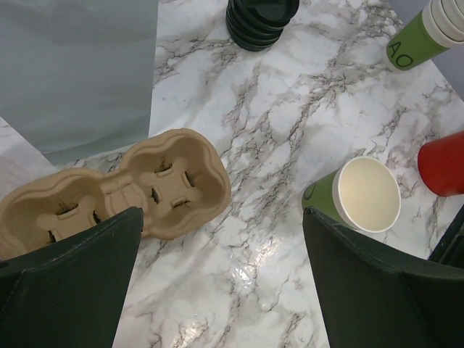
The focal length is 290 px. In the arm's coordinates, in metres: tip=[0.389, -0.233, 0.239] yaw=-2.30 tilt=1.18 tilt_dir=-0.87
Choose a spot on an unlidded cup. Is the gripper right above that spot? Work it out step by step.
Unlidded cup: pixel (358, 195)
Where the gripper would land: (180, 235)
Gap right in the picture ≈ 0.195 m
Gap up in the picture ≈ 0.046 m
Picture right, in the arm's axes = (cos(yaw), sin(yaw)) = (cos(-2.30), sin(-2.30)) = (-0.666, -0.746)
Picture up, in the arm's axes = (-sin(yaw), cos(yaw)) = (0.746, -0.666)
Move = gap right × picture right + gap up × picture up = 0.195 × (-0.666, -0.746) + 0.046 × (0.746, -0.666) = (-0.096, -0.176) m
Target = tip + move = (0.389, -0.233) + (-0.096, -0.176) = (0.293, -0.409) m
Length of the move = √((-0.096)² + (-0.176)²) = 0.200 m
Lined up (within 0.02 m)? 0.200 ≥ 0.02, so no
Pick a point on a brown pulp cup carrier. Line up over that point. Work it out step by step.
Brown pulp cup carrier: pixel (171, 175)
Where the gripper would land: (180, 235)
Gap right in the picture ≈ -0.009 m
Gap up in the picture ≈ 0.072 m
Picture right, in the arm's axes = (cos(yaw), sin(yaw)) = (cos(-2.30), sin(-2.30)) = (-0.666, -0.746)
Picture up, in the arm's axes = (-sin(yaw), cos(yaw)) = (0.746, -0.666)
Move = gap right × picture right + gap up × picture up = -0.009 × (-0.666, -0.746) + 0.072 × (0.746, -0.666) = (0.060, -0.041) m
Target = tip + move = (0.389, -0.233) + (0.060, -0.041) = (0.449, -0.274) m
Length of the move = √(0.060² + (-0.041)²) = 0.073 m
Lined up already (within 0.02 m)? 0.073 ≥ 0.02, so no
